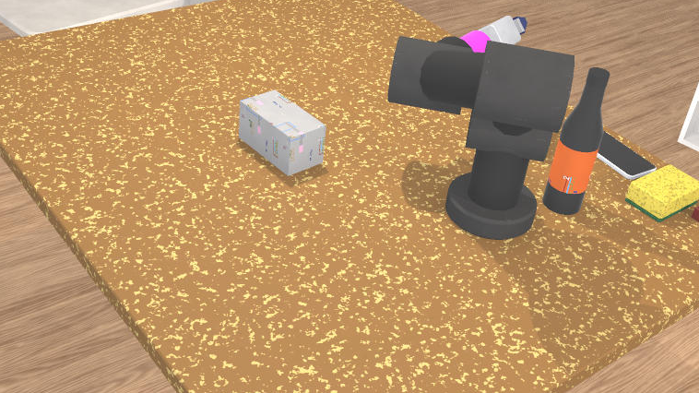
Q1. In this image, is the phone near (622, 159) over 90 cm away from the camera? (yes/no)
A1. Yes

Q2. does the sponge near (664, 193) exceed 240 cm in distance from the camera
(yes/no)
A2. No

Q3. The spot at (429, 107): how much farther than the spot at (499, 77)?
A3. About 23 cm further away.

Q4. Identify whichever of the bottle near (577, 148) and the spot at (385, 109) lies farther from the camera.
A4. That's the spot at (385, 109).

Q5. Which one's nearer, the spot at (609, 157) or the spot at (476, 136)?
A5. The spot at (476, 136) sits closer.

